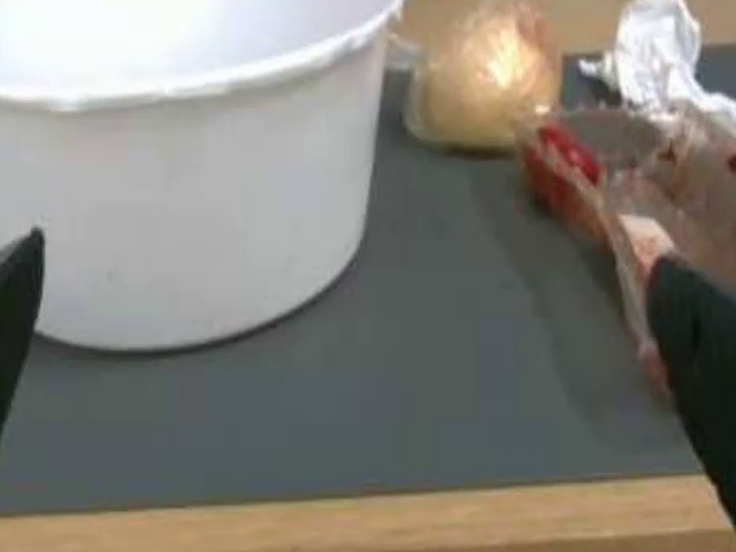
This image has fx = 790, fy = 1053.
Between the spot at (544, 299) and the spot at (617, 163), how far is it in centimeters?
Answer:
11.1 centimeters
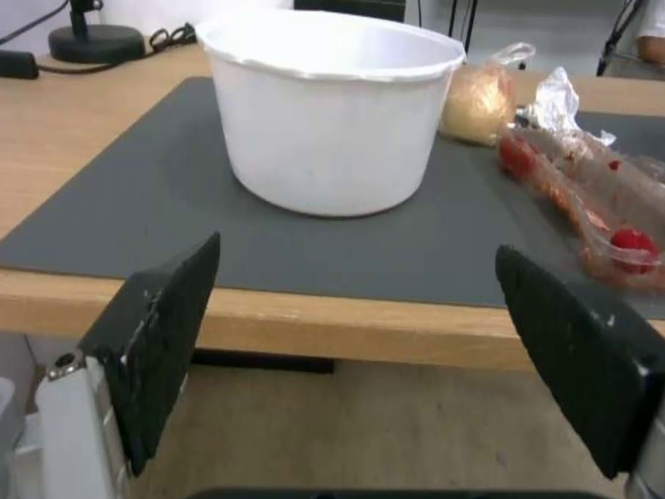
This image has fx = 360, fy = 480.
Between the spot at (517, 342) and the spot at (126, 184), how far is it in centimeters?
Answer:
33.1 centimeters
